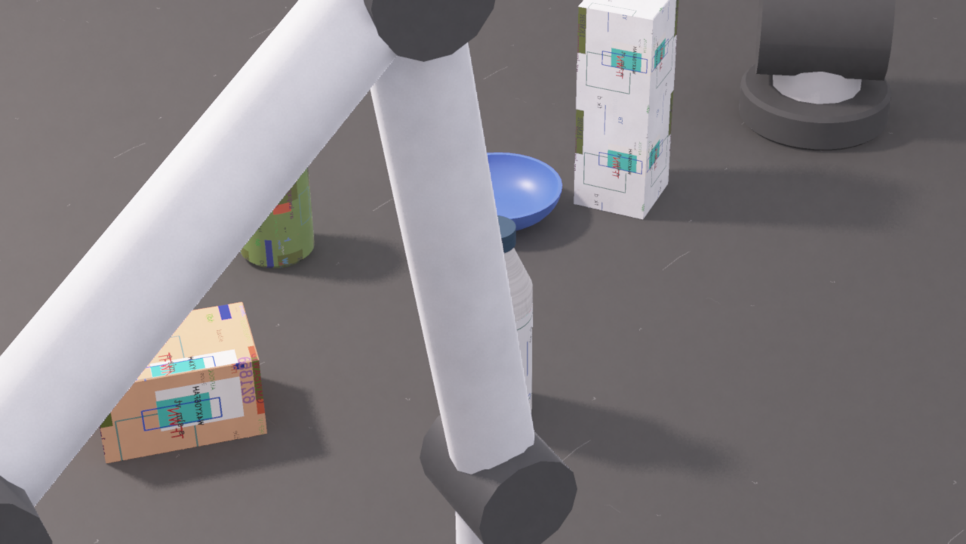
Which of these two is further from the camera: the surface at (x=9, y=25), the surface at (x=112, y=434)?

surface at (x=9, y=25)

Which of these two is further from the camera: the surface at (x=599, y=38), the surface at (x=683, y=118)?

surface at (x=683, y=118)

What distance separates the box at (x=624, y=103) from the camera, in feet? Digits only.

4.5

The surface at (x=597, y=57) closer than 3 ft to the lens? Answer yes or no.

No

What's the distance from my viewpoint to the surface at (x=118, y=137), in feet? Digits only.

5.1

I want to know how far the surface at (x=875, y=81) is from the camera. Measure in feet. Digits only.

5.1

